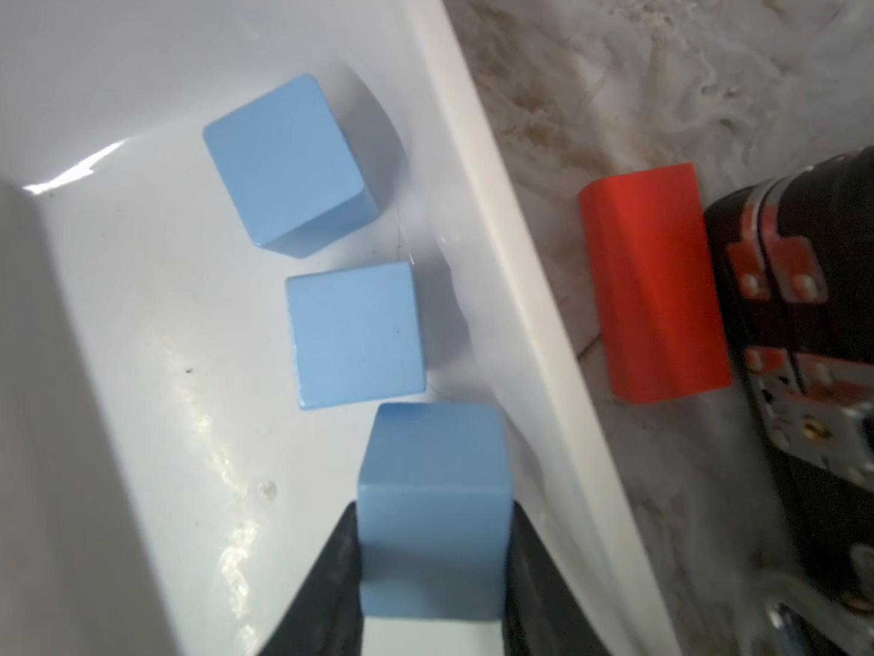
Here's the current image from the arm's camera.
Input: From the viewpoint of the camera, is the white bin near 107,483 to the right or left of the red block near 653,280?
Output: Left
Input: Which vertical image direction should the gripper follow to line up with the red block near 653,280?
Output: Up
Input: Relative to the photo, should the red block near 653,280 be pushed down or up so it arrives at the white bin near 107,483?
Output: Down
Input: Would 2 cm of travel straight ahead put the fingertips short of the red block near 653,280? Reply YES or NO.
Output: YES
